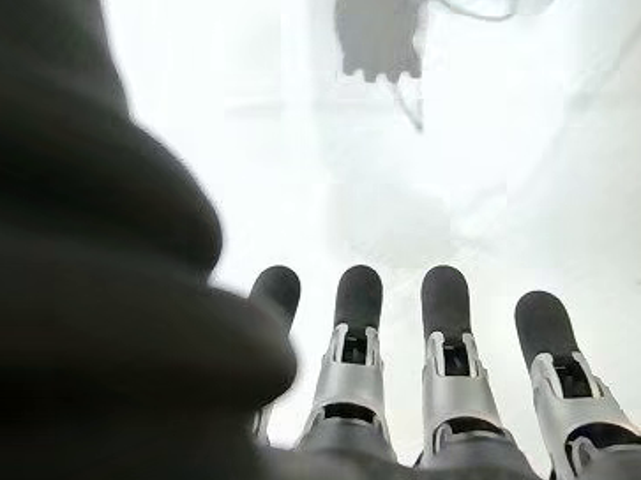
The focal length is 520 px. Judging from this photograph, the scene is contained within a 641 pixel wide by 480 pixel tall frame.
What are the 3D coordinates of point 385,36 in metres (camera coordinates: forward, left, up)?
(0.531, -0.065, 0.201)

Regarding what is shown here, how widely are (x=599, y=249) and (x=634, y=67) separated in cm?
18.0

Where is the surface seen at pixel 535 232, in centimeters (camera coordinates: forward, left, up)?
(54.7, -22.9, 0.8)

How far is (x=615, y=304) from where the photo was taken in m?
0.549

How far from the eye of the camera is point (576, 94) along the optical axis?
51.3 centimetres

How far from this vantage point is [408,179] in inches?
21.89

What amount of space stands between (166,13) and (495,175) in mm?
368

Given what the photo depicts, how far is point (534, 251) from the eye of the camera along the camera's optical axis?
550 millimetres

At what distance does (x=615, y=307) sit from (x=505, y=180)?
0.607 ft

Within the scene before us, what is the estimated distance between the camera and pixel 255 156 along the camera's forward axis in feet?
1.853

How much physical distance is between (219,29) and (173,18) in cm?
4.5

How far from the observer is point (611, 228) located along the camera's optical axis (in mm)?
537

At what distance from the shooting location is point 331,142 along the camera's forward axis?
0.558 meters

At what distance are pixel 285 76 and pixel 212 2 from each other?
0.098 metres

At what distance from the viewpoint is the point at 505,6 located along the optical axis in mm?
507

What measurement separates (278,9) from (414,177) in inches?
8.44

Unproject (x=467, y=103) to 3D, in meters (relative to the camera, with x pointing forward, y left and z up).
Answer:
(0.532, -0.148, 0.138)

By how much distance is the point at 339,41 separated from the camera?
53.8 cm
